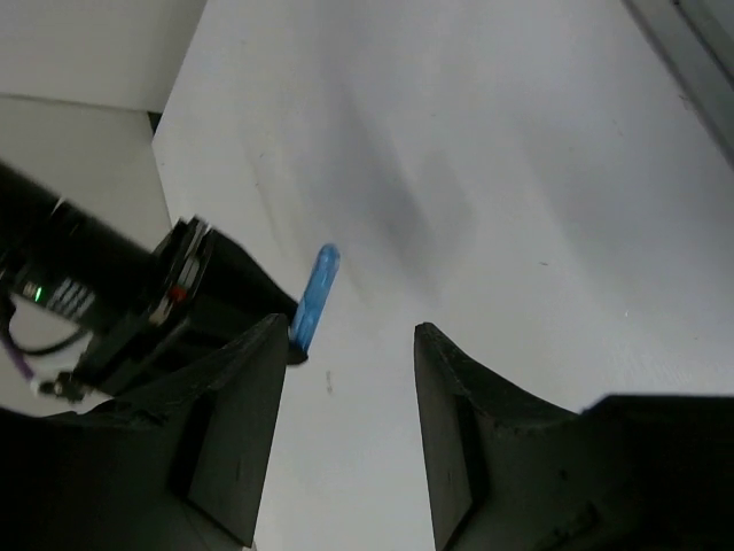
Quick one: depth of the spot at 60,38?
about 0.663 metres
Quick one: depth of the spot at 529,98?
about 0.294 metres
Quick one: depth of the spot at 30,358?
about 0.296 metres
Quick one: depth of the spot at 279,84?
about 0.507 metres
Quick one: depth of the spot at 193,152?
about 0.700 metres
